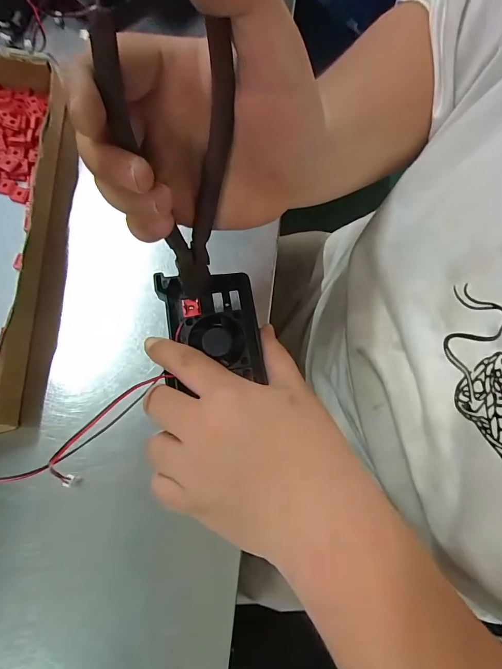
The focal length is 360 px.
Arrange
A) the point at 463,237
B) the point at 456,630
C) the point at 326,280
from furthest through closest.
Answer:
the point at 326,280 → the point at 463,237 → the point at 456,630

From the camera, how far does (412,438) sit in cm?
24.8

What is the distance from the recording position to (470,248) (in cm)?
20.7

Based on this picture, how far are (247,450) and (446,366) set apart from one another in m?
0.142

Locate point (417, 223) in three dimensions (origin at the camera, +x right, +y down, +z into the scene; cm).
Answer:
(11.4, -7.7, 24.7)

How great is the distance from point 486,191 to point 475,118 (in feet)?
0.158

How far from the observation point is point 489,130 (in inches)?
7.95

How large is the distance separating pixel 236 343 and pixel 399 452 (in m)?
0.144

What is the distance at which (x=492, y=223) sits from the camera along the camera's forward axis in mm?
194

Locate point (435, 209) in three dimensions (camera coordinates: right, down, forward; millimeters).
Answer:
(119, -81, 231)

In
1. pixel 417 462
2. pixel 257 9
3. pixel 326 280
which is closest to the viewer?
pixel 257 9

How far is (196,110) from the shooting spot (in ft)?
0.534

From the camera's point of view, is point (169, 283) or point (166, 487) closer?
point (166, 487)

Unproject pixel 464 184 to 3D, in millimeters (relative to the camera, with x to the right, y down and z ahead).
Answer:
(126, -89, 213)

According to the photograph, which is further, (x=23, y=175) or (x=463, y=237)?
(x=23, y=175)

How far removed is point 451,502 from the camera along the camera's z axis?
21.2 cm

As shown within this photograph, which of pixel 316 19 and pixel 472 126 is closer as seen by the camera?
pixel 472 126

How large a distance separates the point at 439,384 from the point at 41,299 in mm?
300

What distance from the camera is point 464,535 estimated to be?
0.650 feet

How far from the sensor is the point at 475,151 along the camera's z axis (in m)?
0.209

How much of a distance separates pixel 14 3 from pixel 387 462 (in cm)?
56.5

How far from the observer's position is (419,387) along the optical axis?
0.812 ft

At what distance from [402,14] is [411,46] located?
3.7cm
